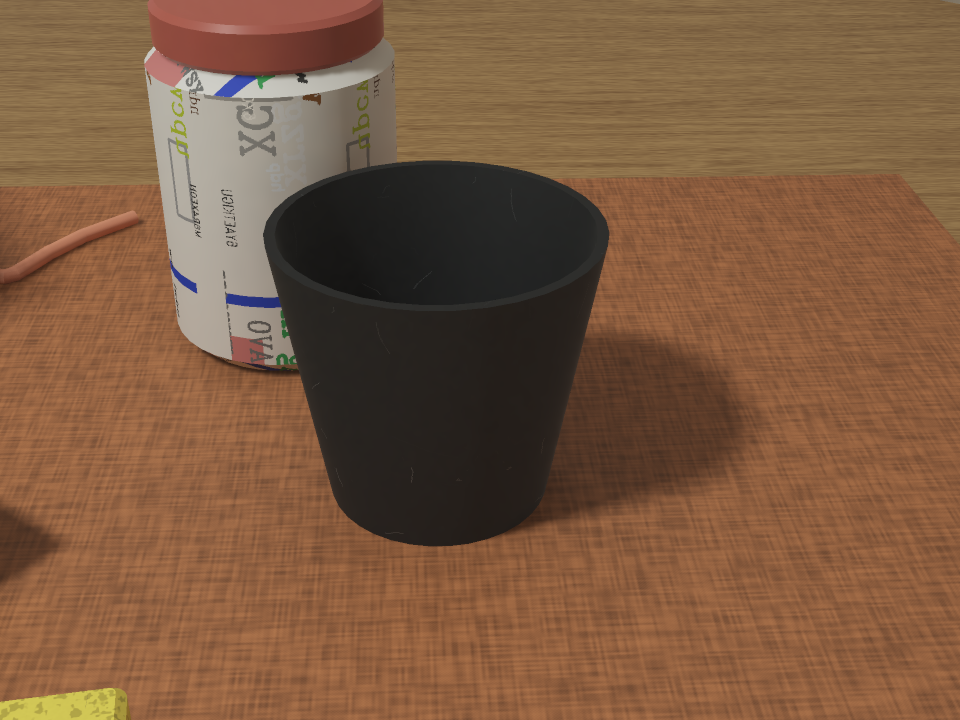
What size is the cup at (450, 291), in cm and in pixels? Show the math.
Actual size ≈ 11.0 cm
Endpoints: (415, 161), (515, 525)
Size in the image = √((515 - 415)² + (525 - 161)²) = 377 px
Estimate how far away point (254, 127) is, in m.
0.38
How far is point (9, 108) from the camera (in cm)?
251.5
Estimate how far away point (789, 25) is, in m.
3.03
